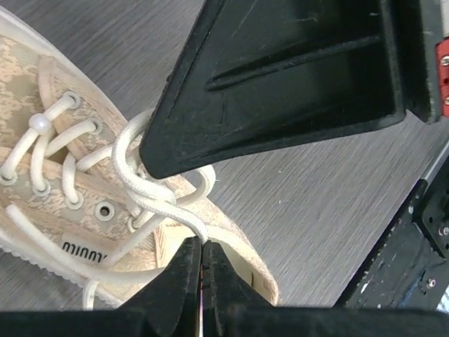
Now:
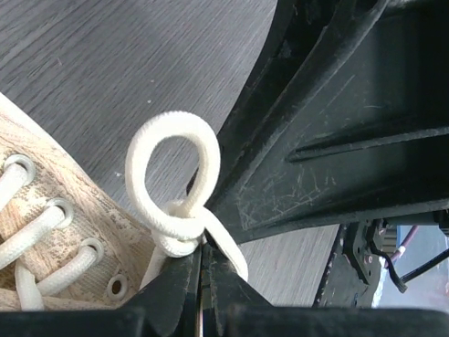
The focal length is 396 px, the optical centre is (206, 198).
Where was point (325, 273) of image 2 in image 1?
[382, 238]
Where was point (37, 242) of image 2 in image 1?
[78, 138]
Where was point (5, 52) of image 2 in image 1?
[87, 37]
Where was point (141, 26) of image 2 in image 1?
[190, 12]
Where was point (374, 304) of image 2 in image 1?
out of view
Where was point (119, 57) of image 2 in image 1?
[169, 36]
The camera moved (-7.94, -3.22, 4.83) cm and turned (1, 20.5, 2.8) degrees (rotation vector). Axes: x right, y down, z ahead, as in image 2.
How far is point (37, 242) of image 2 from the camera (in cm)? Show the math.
Match in image 1: (78, 138)
Lens distortion: small
Corrected for the turn = (78, 138) rotated by (-1, -20.5, -2.8) degrees = (-111, 145)
Shift in x = -111 − 37 = -148 px
Pixels from centre = -111 − 206 = -317 px
Depth = (focal length × move right − pixels from centre × move ahead) ÷ shift = (396 × (-7.94) − (-317) × 4.83) ÷ (-148) = (-3144.24 − (-1531.11)) ÷ (-148) = -1613.13 ÷ (-148) = 10.9 cm
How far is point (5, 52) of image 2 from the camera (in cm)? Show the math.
Match in image 1: (87, 37)
Lens distortion: small
Corrected for the turn = (87, 37) rotated by (-1, -20.5, -2.8) degrees = (-103, 24)
Shift in x = -103 − 5 = -108 px
Pixels from centre = -103 − 206 = -309 px
Depth = (focal length × move right − pixels from centre × move ahead) ÷ shift = (396 × (-7.94) − (-309) × 4.83) ÷ (-108) = (-3144.24 − (-1492.47)) ÷ (-108) = -1651.77 ÷ (-108) = 15.3 cm
